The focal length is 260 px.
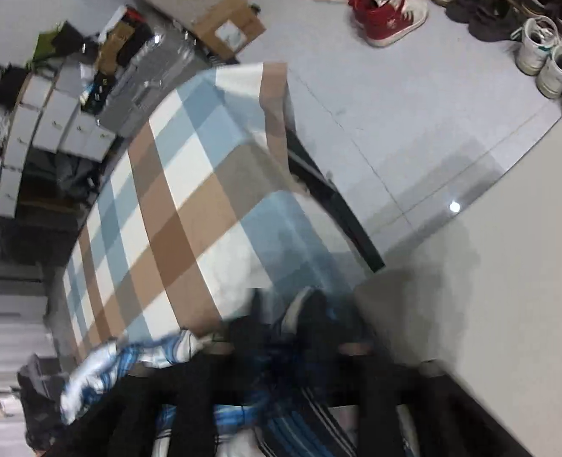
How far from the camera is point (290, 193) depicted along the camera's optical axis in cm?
23.1

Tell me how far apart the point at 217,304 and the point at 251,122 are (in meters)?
0.202

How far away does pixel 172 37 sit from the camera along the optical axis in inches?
28.44

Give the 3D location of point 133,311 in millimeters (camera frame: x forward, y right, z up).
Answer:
(334, -220, -124)

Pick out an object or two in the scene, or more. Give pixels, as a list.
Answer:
- blue-and-white plaid shirt [243,424]

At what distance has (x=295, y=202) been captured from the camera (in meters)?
0.226

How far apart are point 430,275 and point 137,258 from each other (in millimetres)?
354

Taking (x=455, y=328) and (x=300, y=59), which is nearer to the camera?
(x=455, y=328)

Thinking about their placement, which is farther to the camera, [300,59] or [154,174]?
[300,59]

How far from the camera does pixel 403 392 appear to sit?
7.2cm

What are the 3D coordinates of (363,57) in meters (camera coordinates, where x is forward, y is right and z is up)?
(0.696, 0.264, 0.555)

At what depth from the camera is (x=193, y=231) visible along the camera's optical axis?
0.279m

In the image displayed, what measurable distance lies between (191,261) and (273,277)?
0.344 ft

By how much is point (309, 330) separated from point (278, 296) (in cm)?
12.1

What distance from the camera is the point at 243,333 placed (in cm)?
10.1

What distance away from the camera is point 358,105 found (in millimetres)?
700

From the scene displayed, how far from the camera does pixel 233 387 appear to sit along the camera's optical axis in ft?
0.259

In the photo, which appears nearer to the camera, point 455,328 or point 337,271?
point 455,328
